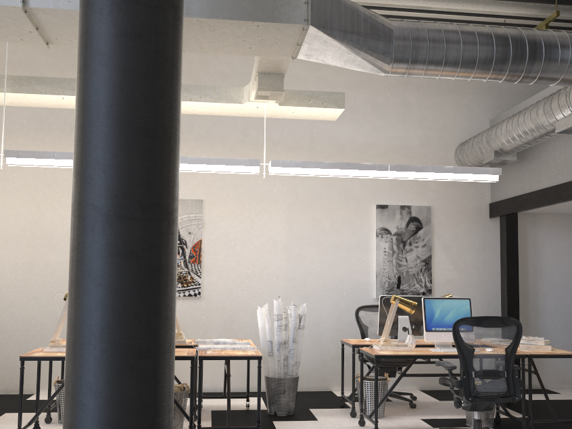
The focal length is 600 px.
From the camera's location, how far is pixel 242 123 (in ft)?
24.8

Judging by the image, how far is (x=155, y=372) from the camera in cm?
281

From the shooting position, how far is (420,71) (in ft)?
14.0

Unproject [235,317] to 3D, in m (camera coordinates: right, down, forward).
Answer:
(-0.61, 1.25, 7.27)

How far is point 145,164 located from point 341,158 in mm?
5017

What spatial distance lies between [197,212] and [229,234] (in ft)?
1.55

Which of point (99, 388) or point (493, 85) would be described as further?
point (493, 85)

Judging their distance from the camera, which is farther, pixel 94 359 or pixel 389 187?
pixel 389 187

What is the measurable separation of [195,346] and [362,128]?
3645 mm

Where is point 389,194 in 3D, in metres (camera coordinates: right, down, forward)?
(1.32, -0.26, 7.69)

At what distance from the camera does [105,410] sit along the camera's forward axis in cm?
269

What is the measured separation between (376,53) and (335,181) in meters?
3.55

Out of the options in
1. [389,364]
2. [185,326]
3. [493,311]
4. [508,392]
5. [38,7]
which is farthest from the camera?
[493,311]

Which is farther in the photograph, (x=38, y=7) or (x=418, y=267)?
(x=418, y=267)

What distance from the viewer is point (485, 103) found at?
8.00 m

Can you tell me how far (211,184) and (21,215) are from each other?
2.28 m

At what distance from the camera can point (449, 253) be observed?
7.71 meters

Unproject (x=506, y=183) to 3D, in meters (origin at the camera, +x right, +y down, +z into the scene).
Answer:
(2.73, -0.38, 7.46)

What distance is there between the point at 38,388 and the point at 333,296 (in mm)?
3619

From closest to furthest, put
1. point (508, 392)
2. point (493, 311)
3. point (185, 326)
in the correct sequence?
point (508, 392), point (185, 326), point (493, 311)

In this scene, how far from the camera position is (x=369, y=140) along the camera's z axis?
25.4 ft

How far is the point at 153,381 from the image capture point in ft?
9.17

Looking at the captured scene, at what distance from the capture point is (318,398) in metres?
6.81
